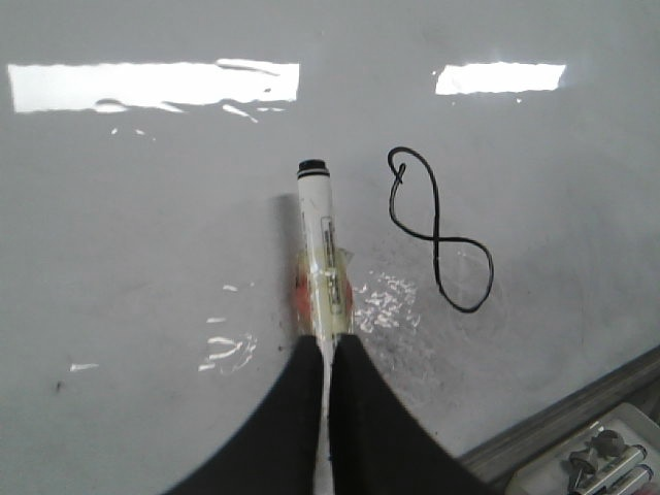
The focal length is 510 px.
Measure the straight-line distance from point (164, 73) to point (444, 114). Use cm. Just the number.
17.9
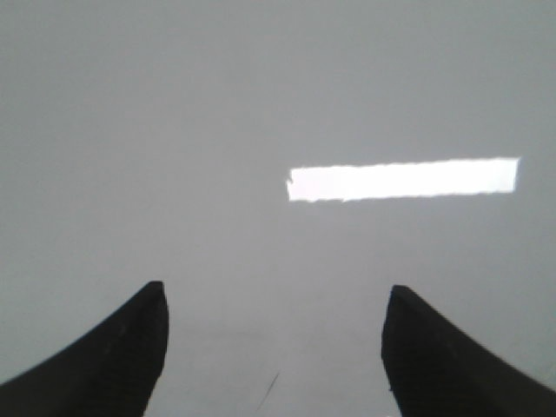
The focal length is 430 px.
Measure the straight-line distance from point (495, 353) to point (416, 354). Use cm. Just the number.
15.1
